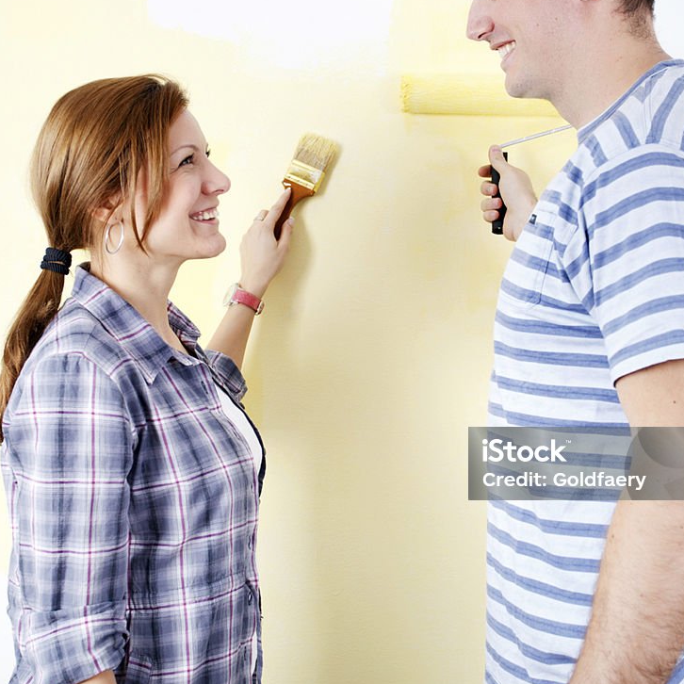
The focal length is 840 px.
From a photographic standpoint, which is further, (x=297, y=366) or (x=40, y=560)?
(x=297, y=366)

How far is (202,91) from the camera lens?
1.41 m

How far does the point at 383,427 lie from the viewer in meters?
1.44

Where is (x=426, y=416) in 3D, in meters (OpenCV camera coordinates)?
(0.14, 0.13, 1.44)

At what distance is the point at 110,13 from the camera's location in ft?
4.65

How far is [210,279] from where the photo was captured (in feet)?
4.81

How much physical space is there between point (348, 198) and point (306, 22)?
0.30 m

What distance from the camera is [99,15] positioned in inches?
55.9

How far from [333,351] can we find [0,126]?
69cm

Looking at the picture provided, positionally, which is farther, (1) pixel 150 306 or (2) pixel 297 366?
(2) pixel 297 366

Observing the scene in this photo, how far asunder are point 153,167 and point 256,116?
33 centimetres

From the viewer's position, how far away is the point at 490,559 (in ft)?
3.47

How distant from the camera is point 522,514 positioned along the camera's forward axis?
3.14 ft

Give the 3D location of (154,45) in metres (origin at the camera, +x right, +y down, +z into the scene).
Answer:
(-0.32, -0.50, 1.42)

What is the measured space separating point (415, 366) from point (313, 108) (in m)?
0.47

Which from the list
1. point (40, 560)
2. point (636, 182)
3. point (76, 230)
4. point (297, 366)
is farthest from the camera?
point (297, 366)

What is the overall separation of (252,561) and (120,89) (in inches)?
27.2

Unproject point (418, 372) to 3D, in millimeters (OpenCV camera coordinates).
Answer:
(132, 52, 1432)

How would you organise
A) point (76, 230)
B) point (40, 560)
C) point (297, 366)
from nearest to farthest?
1. point (40, 560)
2. point (76, 230)
3. point (297, 366)

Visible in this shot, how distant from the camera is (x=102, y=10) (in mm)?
1418

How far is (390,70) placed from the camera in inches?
54.7

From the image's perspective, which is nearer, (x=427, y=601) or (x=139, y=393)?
(x=139, y=393)

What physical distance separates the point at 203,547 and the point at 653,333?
2.10 ft
